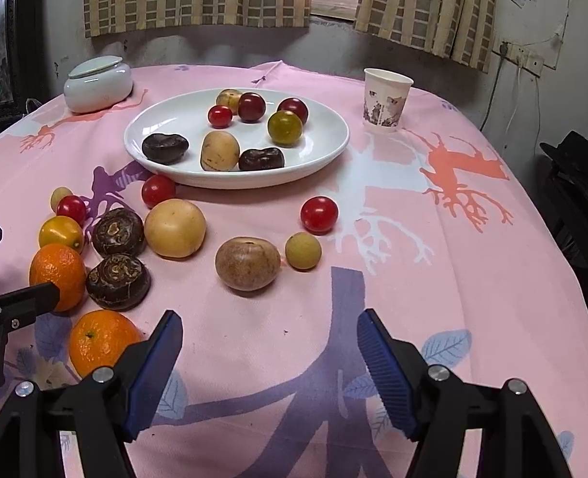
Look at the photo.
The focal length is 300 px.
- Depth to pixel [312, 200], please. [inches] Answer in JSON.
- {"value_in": 9.3}
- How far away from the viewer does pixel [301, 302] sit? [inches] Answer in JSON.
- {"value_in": 7.5}
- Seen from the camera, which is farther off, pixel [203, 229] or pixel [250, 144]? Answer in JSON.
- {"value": "pixel [250, 144]"}
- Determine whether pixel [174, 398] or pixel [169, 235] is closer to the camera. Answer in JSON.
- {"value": "pixel [174, 398]"}
